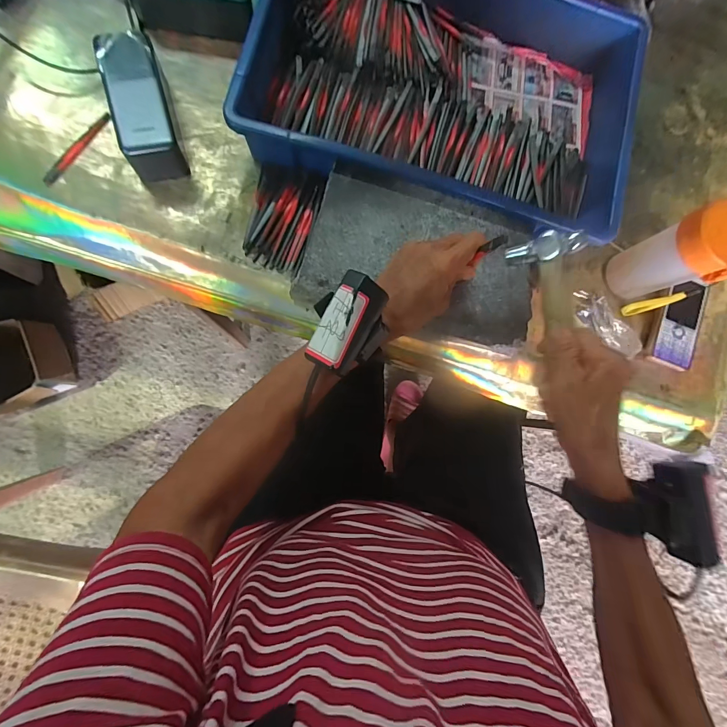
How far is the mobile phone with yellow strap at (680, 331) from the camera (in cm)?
46.7
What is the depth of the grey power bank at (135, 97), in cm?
38.6
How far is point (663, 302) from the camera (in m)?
0.42
